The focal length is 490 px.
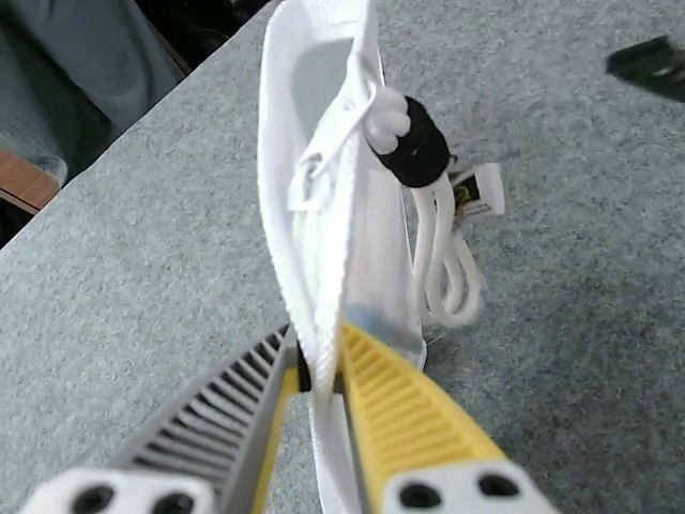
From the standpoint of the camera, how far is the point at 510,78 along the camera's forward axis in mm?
357

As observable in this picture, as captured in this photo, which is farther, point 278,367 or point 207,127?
point 207,127

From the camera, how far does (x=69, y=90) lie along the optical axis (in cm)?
101.9

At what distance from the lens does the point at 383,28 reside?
425 millimetres

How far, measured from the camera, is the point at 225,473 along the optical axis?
79mm

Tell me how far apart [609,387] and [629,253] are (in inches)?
3.06

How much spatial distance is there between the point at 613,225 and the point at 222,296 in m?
0.269

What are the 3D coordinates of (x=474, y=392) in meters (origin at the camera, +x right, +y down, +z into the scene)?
(0.082, 0.081, 0.278)

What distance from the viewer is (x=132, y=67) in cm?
103.6

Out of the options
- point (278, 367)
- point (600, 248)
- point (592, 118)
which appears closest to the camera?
point (278, 367)

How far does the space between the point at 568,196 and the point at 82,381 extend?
1.250 feet

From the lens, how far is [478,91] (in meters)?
0.362

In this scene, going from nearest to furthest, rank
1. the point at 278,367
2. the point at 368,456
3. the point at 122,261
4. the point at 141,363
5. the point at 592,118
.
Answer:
1. the point at 368,456
2. the point at 278,367
3. the point at 592,118
4. the point at 141,363
5. the point at 122,261

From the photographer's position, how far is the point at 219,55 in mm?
499

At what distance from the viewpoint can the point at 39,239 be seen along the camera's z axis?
19.04 inches

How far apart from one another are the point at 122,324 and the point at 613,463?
1.149 ft

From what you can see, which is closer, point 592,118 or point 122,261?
point 592,118

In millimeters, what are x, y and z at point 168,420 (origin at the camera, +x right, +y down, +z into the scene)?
(-30, 31, 89)

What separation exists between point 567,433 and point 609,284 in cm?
8.6

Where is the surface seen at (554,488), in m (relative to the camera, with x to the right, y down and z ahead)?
(0.113, 0.120, 0.246)

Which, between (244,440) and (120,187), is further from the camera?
(120,187)

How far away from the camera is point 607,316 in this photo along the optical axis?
26.9cm

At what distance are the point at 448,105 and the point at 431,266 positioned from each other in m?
0.222
